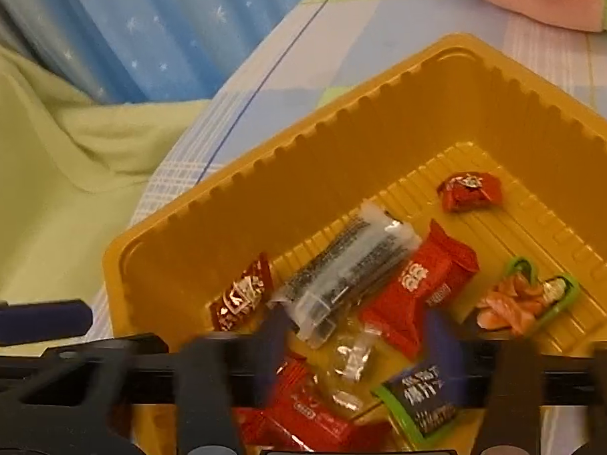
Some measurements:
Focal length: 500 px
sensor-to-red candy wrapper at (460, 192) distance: 11 inches
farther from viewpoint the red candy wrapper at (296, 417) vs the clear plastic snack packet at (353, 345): the clear plastic snack packet
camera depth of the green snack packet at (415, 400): 8 inches
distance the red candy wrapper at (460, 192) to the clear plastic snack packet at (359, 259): 3 inches
